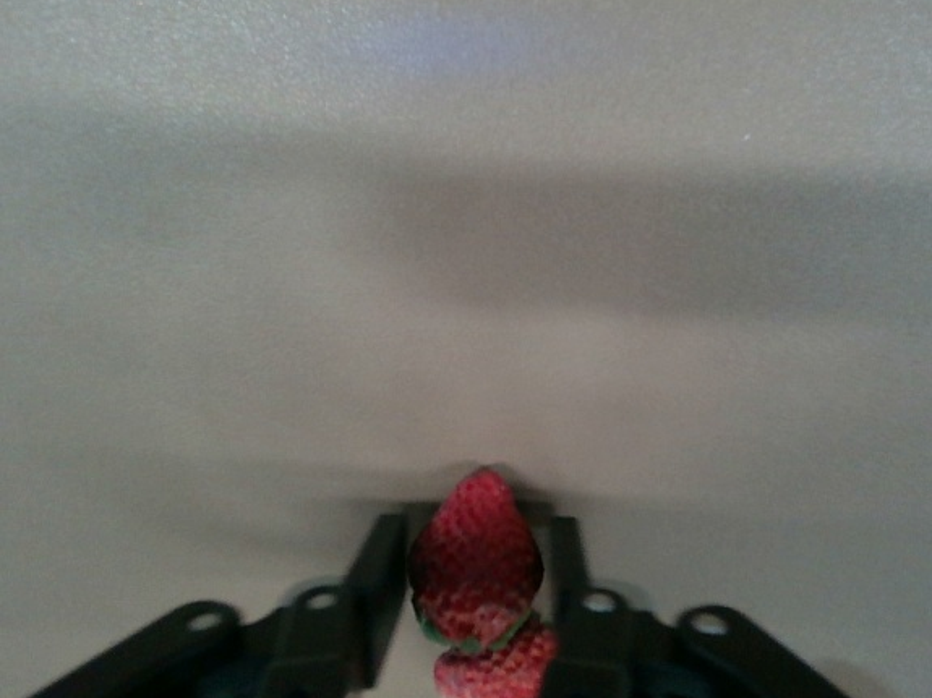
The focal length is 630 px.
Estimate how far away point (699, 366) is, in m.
0.15
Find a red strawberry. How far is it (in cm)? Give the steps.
Position in the image: (474, 564)
Edges: (429, 633), (519, 513)
Apparent size = sqrt((519 - 429)^2 + (633 - 513)^2) = 150 px
True size ≈ 3.4 cm
Depth = focal length * true size / apparent size = 630 * 3.4 / 150 = 14.3 cm
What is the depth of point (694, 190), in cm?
13.3
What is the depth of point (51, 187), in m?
0.14
